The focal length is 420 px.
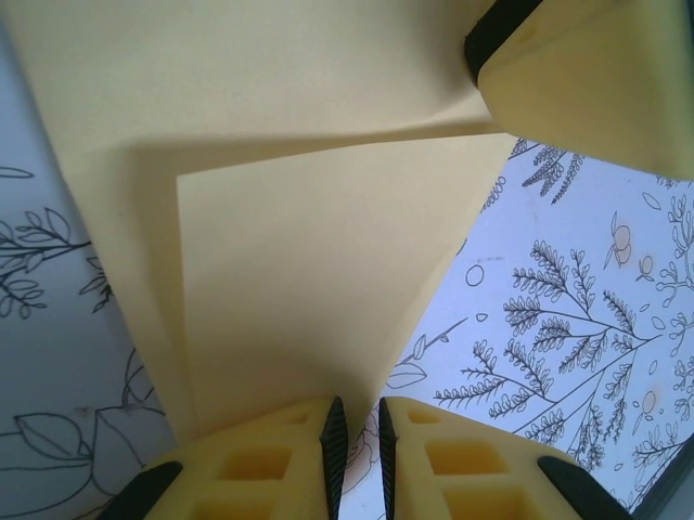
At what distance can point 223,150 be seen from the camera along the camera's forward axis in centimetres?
7.7

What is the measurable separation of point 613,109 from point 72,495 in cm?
10.9

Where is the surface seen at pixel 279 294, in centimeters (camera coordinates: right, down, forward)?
(-1.4, 0.7, 8.4)

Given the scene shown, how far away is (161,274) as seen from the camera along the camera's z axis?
0.074m

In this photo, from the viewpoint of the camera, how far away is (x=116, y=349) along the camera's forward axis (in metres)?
0.072

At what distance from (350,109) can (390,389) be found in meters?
0.065

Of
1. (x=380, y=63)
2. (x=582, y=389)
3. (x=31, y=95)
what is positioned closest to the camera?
(x=31, y=95)

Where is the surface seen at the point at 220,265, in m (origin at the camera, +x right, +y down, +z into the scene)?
(-0.024, 0.001, 0.078)

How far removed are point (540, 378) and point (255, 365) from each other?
91mm

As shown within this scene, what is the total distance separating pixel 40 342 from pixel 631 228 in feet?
0.556

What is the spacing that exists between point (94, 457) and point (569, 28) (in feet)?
0.336

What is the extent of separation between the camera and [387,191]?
9.4cm

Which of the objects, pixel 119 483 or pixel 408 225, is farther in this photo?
pixel 408 225

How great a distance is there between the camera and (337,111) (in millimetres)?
87

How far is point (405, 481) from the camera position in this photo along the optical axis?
0.061m

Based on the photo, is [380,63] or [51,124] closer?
[51,124]

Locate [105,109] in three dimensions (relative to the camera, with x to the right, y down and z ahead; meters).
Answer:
(-0.040, -0.024, 0.067)

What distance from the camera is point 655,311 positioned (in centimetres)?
15.9

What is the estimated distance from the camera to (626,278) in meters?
0.147

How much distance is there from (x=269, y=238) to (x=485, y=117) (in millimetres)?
64

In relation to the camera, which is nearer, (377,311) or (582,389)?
(377,311)

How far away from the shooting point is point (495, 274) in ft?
0.378

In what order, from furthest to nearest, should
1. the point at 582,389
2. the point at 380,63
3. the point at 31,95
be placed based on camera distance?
the point at 582,389 > the point at 380,63 > the point at 31,95
